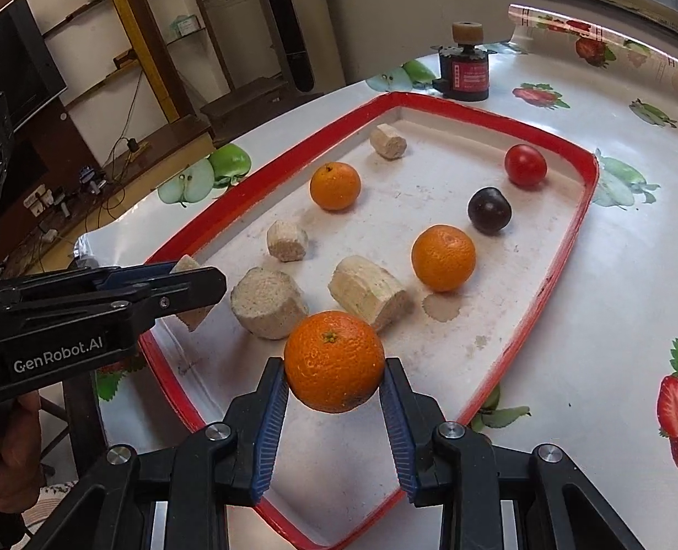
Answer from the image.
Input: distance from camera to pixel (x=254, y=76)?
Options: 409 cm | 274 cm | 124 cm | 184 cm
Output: 184 cm
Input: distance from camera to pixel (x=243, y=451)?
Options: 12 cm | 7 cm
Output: 7 cm
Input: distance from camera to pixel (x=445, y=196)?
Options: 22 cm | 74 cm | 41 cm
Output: 22 cm
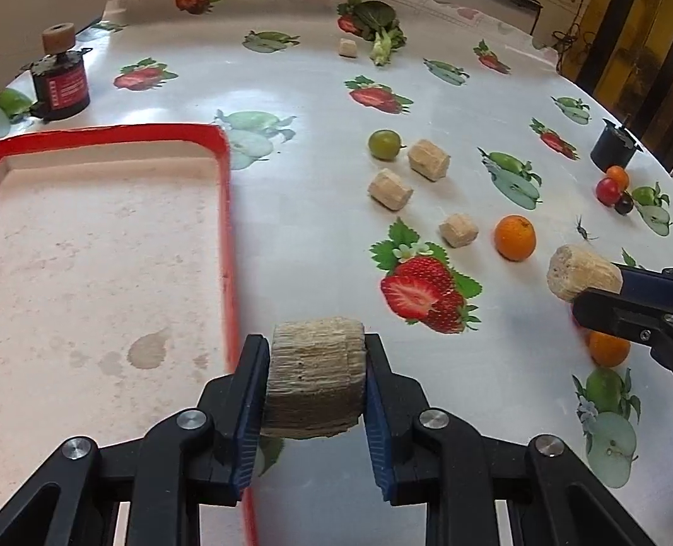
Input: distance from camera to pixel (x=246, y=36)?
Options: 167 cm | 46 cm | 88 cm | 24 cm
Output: 46 cm
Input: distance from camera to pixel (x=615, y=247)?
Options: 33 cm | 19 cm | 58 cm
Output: 33 cm
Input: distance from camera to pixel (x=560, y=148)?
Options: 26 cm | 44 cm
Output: 44 cm
